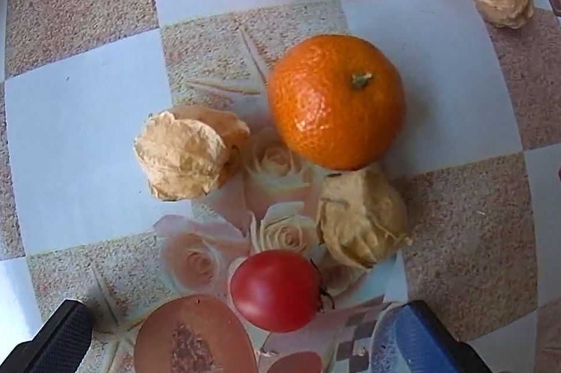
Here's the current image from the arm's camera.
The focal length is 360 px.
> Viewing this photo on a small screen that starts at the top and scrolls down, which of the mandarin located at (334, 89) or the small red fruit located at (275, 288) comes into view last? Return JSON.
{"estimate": "the small red fruit"}
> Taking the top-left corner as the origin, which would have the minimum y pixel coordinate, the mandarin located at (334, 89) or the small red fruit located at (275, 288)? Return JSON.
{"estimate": "the mandarin"}
